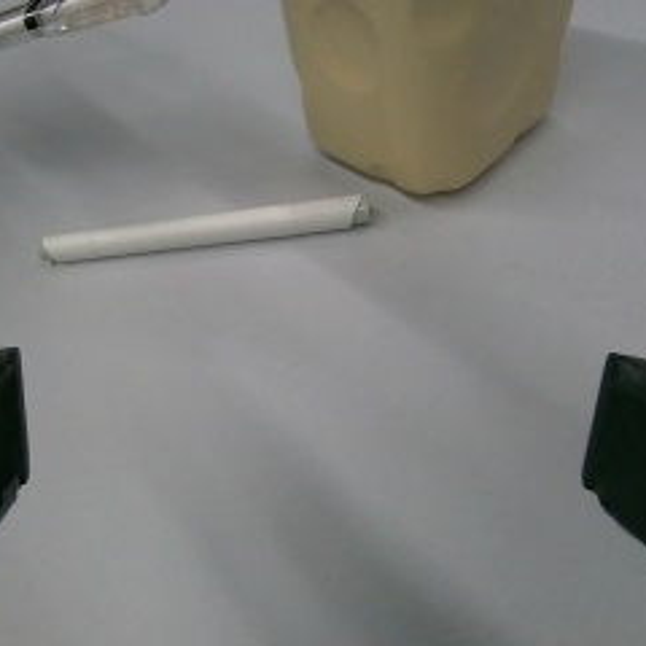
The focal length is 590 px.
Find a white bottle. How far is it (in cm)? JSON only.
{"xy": [429, 74], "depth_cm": 18.0}
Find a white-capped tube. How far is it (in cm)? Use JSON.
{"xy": [335, 213], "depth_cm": 22.6}
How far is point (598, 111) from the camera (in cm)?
23.4
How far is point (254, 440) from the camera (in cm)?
18.9
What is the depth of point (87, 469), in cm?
19.9
